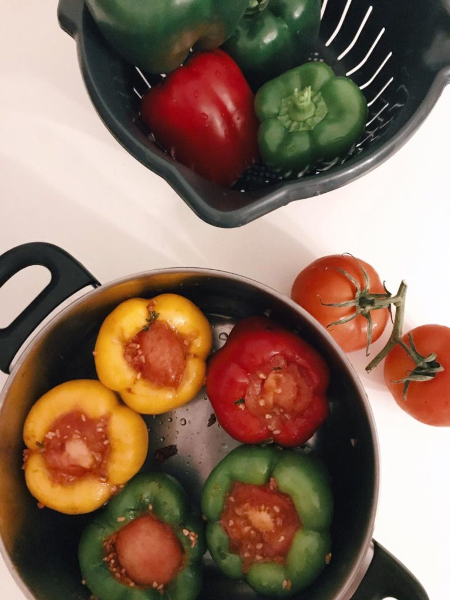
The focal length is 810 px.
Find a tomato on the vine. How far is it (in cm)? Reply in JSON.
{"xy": [344, 299], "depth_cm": 49.5}
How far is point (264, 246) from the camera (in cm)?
53.8
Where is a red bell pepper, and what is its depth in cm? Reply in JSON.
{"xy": [206, 116], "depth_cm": 50.3}
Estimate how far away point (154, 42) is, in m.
0.46
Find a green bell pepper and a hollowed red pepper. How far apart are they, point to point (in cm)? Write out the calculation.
Green bell pepper: pixel (303, 500), depth ≈ 49.9 cm
Hollowed red pepper: pixel (268, 384), depth ≈ 50.5 cm
Gap across the image ≈ 7.4 cm
Depth gap = 50.5 - 49.9 = 0.6 cm
Distance = √(gap across the image² + depth gap²) = √(7.4² + 0.6²) = 7.4 cm
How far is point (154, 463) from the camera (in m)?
0.55
